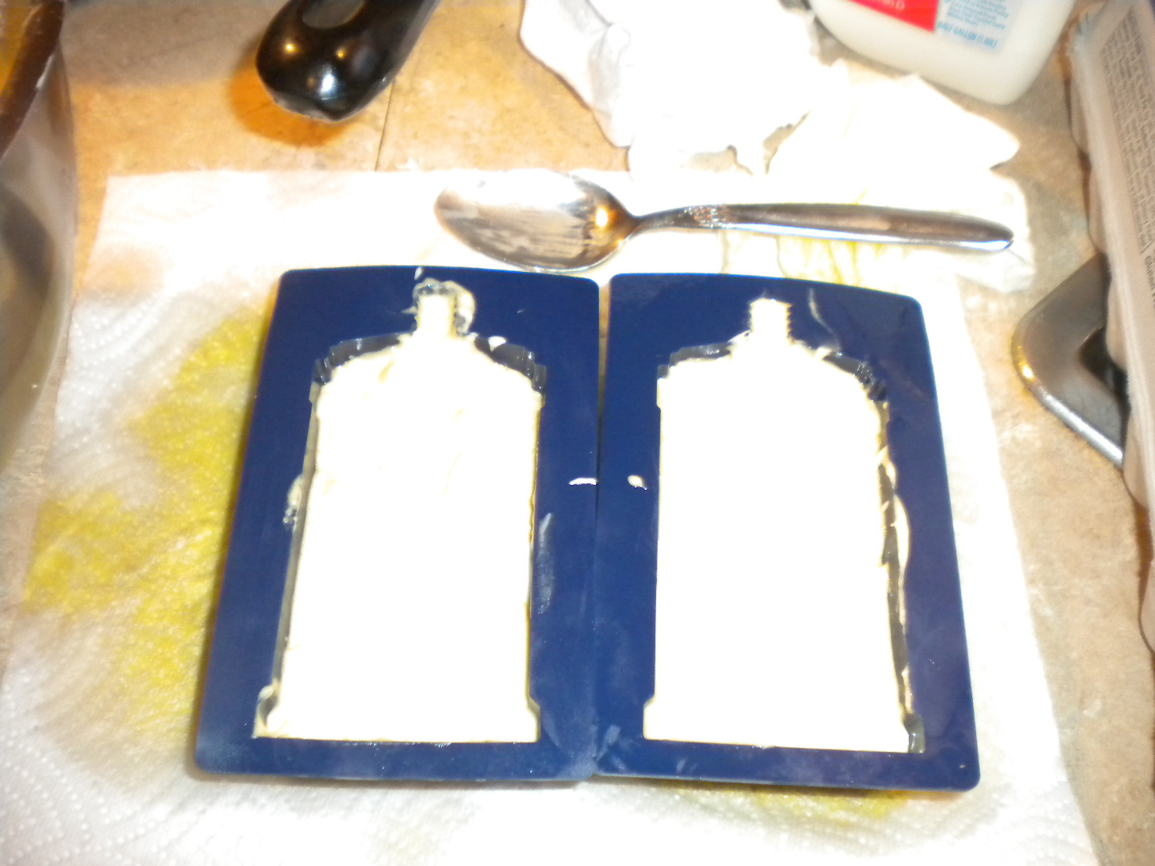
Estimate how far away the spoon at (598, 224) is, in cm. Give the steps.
Edges: (441, 192), (1001, 250)
Physical size across the view ≈ 18.1 cm
Size in the image = sqrt((1001 - 441)^2 + (250 - 192)^2) = 563 px
Focal length ≈ 1170 px
Depth = focal length * physical size / size in the image = 1170 * 18.1 / 563 = 37.6 cm
